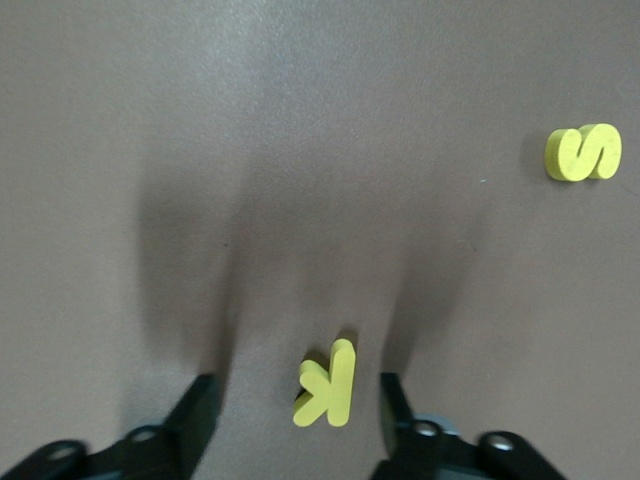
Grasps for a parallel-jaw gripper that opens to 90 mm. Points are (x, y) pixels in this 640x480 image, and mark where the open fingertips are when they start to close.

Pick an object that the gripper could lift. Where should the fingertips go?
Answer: [[574, 209], [585, 94]]

